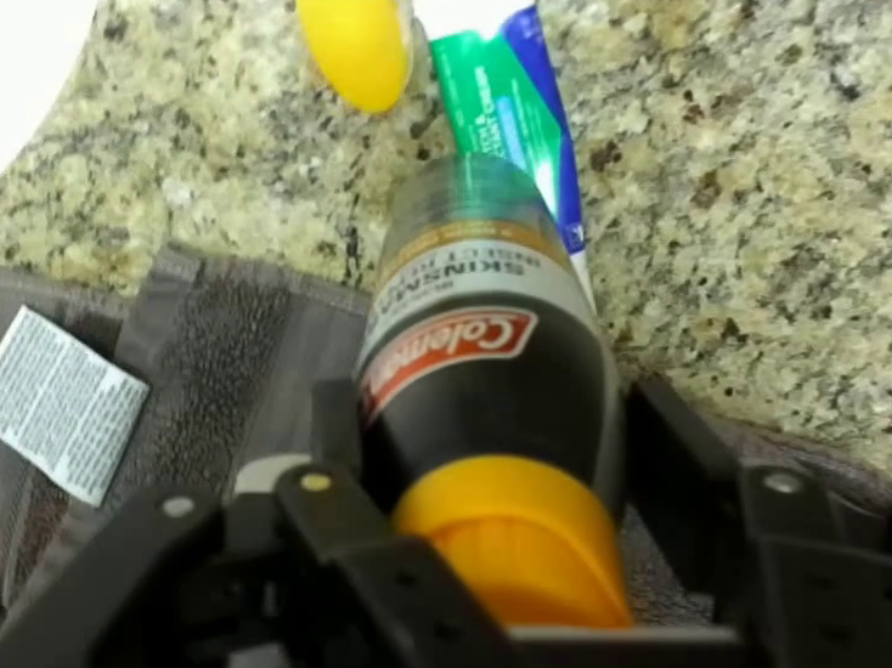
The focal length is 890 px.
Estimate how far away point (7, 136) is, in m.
0.31
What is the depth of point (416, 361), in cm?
15.5
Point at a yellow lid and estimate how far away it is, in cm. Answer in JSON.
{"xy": [355, 24], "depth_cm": 17.8}
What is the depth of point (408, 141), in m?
0.30
